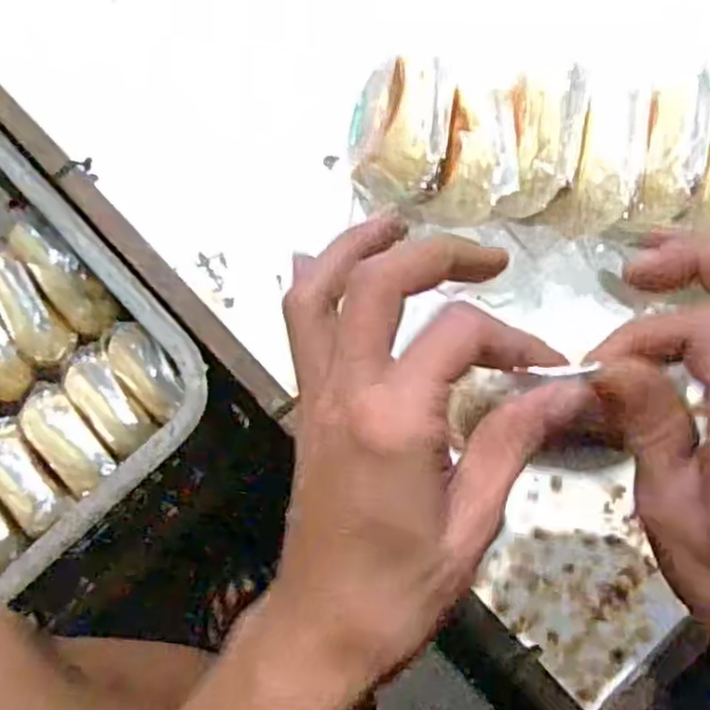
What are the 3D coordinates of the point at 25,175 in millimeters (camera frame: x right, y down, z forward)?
(-211, -115, 486)

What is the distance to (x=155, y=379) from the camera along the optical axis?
511mm

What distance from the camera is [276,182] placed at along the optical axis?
19.27 inches

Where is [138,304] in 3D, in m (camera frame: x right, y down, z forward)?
(-0.134, -0.031, 0.465)

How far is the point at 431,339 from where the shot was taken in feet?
0.722

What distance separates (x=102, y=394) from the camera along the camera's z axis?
0.516m

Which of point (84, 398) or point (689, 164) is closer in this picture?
point (689, 164)

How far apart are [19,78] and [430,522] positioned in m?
0.444

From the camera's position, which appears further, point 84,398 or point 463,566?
point 84,398

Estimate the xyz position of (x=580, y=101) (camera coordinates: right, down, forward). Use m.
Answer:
(0.122, -0.136, 0.391)

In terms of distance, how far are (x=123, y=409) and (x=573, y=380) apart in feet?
1.183

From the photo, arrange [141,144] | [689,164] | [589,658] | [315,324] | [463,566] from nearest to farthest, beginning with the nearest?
[463,566], [315,324], [689,164], [589,658], [141,144]

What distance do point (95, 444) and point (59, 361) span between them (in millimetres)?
75

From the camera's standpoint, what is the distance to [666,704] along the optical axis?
0.403 metres

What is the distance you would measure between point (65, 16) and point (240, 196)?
0.173m

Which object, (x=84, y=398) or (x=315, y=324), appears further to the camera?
(x=84, y=398)

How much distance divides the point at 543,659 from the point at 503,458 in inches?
10.28

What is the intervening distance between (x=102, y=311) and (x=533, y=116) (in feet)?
1.083

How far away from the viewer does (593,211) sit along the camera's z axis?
15.87 inches

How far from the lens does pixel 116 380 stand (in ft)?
1.695

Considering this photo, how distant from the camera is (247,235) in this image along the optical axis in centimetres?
48.2

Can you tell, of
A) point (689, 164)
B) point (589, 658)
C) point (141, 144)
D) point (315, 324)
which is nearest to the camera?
point (315, 324)

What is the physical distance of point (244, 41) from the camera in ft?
1.695
